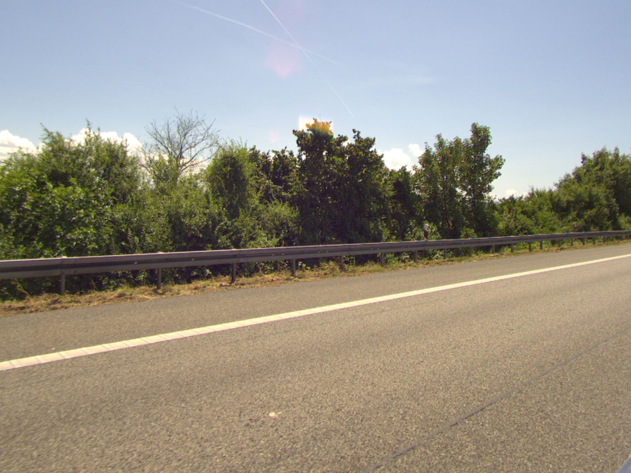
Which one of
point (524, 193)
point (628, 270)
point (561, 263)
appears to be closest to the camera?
point (628, 270)

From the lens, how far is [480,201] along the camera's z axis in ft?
91.7

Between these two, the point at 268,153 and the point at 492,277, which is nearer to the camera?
the point at 492,277

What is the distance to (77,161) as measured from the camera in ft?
38.8

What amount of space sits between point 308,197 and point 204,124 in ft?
15.4

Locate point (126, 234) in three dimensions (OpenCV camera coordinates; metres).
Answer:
(-4.85, -0.05, 11.87)

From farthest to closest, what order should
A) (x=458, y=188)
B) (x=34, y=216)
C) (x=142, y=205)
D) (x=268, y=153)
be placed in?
1. (x=458, y=188)
2. (x=268, y=153)
3. (x=142, y=205)
4. (x=34, y=216)

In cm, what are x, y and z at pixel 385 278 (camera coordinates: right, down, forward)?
(167, 98, 1211)

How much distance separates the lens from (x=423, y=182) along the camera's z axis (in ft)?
85.1

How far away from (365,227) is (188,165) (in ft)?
24.8

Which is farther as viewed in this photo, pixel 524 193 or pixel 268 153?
pixel 524 193

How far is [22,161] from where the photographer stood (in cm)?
1102

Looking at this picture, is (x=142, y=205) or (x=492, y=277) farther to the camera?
(x=492, y=277)

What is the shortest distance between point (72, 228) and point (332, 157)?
11.0m

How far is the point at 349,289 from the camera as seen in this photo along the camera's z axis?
1018 centimetres

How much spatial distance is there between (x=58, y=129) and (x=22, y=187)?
1925 mm

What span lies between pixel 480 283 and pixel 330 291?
3.67 meters

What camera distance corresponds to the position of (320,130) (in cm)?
1780

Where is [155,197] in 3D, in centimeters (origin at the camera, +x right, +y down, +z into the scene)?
(-441, -104, 1282)

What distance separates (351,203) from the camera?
1966cm

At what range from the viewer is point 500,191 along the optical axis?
29224mm

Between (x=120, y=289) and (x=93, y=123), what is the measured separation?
183 inches

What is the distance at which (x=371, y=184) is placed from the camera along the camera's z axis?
20.1m
